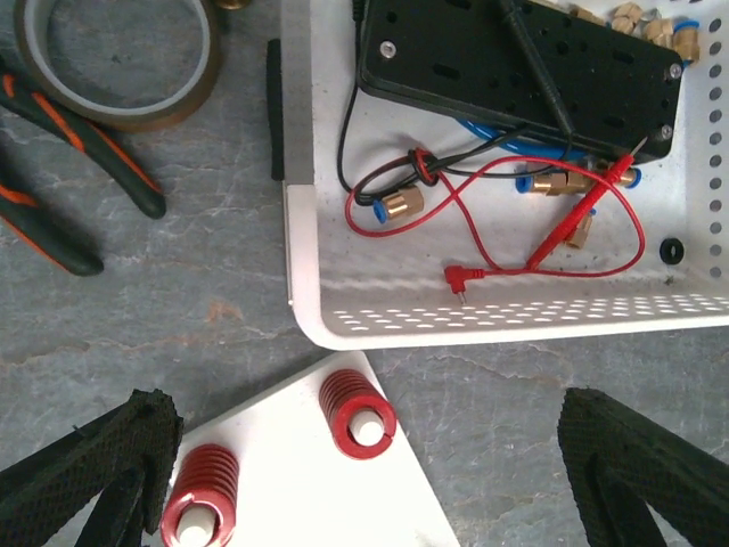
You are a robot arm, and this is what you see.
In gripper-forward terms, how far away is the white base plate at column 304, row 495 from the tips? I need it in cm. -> Approx. 10.4 centimeters
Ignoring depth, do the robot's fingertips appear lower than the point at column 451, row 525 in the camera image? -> No
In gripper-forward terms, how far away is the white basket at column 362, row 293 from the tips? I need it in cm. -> Approx. 16.4 centimeters
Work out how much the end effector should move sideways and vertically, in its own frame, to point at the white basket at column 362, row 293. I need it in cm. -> Left: 1.2 centimeters / down: 4.5 centimeters
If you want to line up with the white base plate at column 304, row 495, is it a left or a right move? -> Left
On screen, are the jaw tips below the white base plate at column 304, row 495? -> No
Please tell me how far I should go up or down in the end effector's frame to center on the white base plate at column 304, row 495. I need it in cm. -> Down: 13.8 centimeters
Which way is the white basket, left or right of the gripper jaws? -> Left
